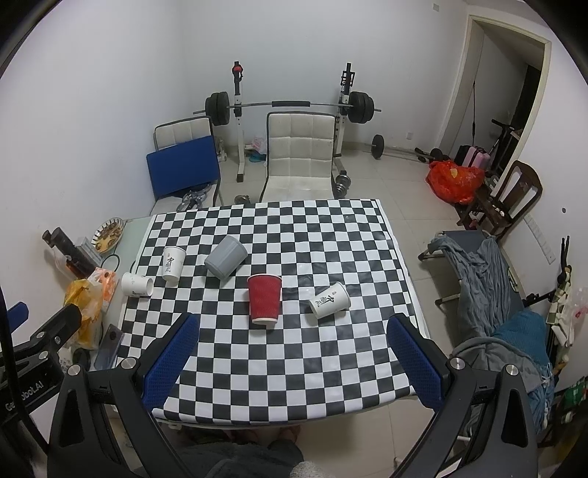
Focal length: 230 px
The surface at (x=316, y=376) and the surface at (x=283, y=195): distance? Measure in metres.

~1.04 m

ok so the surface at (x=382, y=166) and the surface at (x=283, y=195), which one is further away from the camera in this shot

the surface at (x=382, y=166)

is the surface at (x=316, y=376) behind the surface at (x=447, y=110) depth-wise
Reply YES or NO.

NO

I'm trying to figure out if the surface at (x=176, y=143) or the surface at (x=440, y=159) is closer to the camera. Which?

the surface at (x=176, y=143)

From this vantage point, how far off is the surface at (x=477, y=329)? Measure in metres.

~0.91 m

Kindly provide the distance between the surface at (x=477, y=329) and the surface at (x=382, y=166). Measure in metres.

~2.03 m

